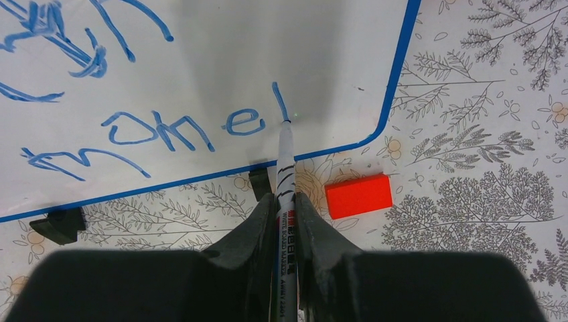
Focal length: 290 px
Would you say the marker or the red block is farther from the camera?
The red block
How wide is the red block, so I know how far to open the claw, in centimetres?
Approx. 2.7 cm
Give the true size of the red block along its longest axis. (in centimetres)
Approx. 5.0 cm
